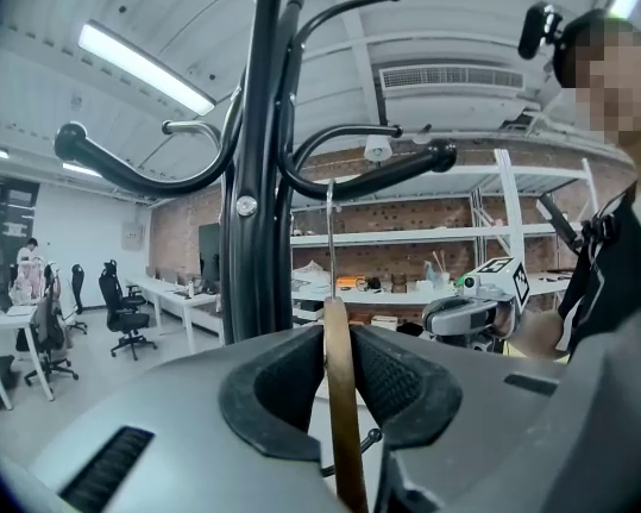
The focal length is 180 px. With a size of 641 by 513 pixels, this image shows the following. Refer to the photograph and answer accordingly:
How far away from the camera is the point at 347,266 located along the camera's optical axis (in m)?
1.84

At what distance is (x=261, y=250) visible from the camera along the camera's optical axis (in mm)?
106

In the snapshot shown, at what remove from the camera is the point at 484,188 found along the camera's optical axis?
117.0cm

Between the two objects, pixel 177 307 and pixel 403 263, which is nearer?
pixel 403 263

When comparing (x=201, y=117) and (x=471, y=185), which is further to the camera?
(x=201, y=117)

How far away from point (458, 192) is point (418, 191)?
0.43 meters

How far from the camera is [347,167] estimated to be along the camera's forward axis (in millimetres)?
1844

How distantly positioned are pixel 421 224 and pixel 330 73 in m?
1.64

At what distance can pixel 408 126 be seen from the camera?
4.496 ft

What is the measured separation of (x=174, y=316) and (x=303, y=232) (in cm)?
345.0

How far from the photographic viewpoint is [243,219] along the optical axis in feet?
0.34

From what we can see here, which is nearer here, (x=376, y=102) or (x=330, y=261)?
(x=376, y=102)

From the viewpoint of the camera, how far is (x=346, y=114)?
1.64 meters

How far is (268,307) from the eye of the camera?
11.0 cm

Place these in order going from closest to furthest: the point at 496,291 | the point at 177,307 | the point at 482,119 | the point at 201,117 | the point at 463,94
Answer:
the point at 496,291 < the point at 463,94 < the point at 482,119 < the point at 201,117 < the point at 177,307

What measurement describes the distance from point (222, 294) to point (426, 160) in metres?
0.15

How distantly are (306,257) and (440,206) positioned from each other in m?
1.50

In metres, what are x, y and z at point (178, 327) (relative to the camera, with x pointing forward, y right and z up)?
(2.679, -2.506, -1.301)

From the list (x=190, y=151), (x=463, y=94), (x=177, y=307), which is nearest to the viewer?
(x=463, y=94)

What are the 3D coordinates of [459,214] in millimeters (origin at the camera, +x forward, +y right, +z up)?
(1413, 1329, 380)

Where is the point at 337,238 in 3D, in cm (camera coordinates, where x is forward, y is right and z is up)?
(120.9, 11.3, 12.1)

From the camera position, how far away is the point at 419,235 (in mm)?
1027

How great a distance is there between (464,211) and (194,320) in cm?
412.3
